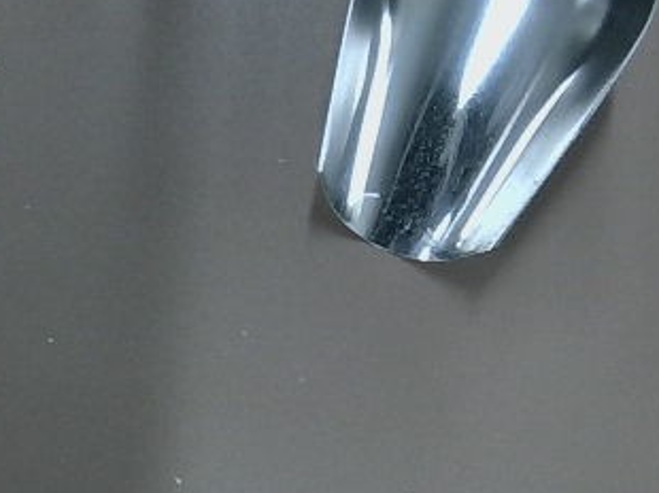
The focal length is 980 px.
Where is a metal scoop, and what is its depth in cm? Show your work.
Position in the image: (494, 56)
Endpoints: (348, 16), (617, 78)
Span in the image = √((617 - 348)² + (78 - 16)²) = 276 px
True span ≈ 9.4 cm
Depth = focal length × true span / span in the image = 980 × 9.4 / 276 = 33.4 cm
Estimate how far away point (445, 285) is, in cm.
36.0
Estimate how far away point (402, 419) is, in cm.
36.0
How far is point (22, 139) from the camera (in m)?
0.354
